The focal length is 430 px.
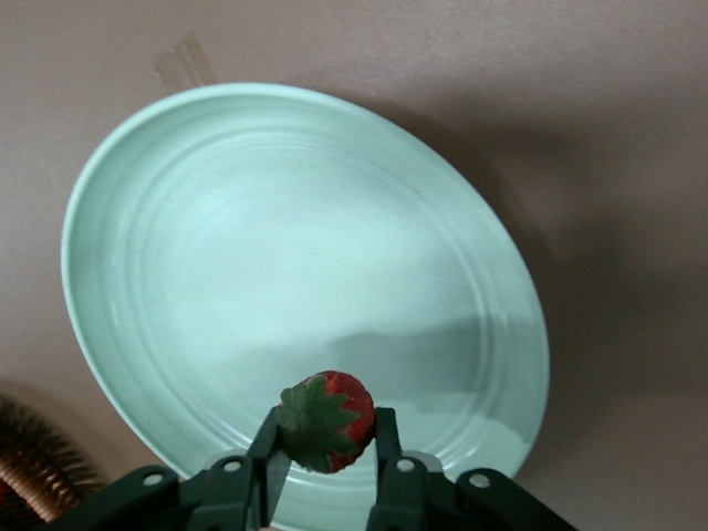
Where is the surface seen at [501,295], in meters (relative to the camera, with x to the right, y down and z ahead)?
(0.048, 0.008, 0.142)

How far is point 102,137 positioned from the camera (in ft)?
0.59

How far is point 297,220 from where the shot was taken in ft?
0.54

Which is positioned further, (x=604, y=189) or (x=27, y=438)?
(x=27, y=438)

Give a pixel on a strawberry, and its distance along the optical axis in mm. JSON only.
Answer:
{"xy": [328, 419], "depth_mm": 137}

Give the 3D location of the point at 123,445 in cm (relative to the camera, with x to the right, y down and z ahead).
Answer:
(-14.4, 10.8, 26.2)

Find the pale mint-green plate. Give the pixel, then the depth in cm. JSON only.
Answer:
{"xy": [277, 221], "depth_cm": 16.7}

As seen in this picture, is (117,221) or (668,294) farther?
(117,221)

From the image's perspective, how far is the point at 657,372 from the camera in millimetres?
152

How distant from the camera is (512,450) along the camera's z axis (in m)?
0.16

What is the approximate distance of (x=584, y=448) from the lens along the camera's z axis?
17.2 centimetres

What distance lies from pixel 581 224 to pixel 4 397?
349 millimetres

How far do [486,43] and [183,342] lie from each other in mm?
175

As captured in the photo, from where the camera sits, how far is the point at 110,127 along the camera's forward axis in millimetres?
178

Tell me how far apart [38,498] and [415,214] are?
0.28m

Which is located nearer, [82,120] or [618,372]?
[618,372]

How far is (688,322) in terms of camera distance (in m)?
0.14

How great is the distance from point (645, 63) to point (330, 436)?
0.14m

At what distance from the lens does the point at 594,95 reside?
126mm
